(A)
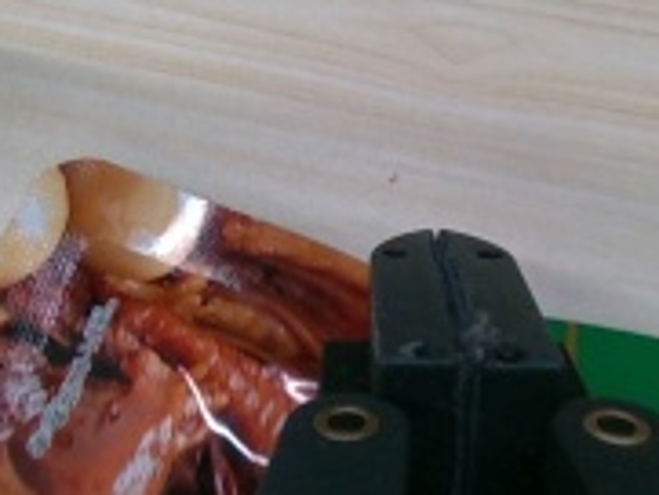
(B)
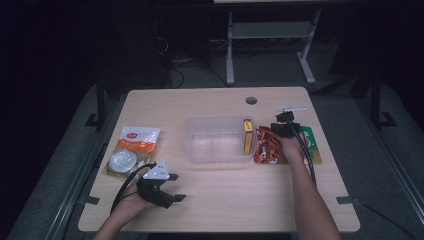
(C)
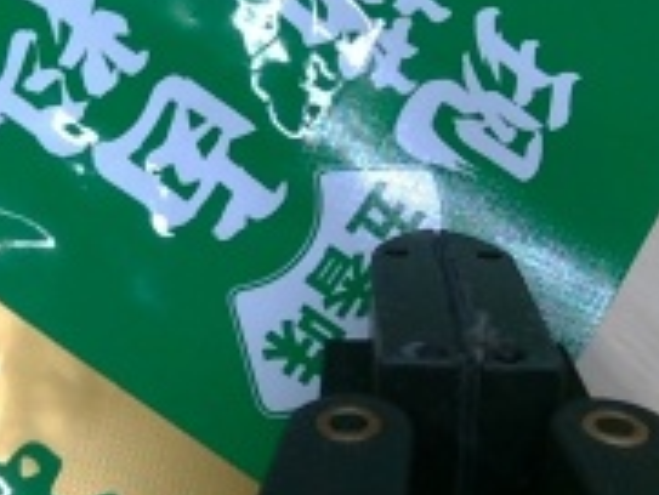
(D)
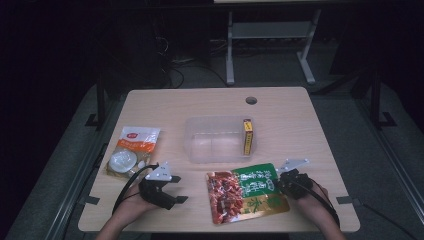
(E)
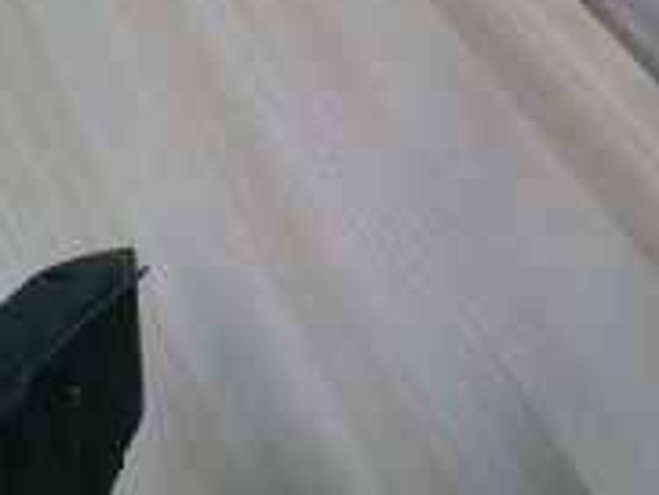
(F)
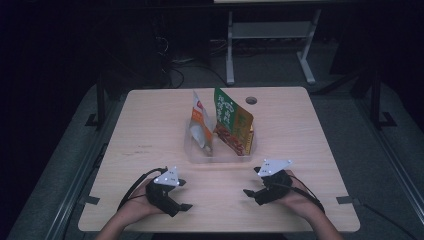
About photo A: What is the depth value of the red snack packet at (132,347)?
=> 12.1 centimetres
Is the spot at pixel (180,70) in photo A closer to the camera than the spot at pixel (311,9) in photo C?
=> No
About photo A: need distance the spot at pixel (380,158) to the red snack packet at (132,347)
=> 5.7 centimetres
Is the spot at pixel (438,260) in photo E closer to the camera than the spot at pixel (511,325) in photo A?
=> No
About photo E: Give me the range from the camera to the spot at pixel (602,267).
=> 14.3 centimetres
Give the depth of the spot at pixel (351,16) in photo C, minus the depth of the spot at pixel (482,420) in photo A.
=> 5.4 centimetres
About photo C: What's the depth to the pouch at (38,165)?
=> 12.2 centimetres
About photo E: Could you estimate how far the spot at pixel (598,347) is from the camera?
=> 13.5 centimetres
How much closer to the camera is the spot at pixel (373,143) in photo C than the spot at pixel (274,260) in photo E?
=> 2.0 centimetres
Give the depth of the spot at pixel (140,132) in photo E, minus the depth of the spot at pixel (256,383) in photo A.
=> 5.1 centimetres
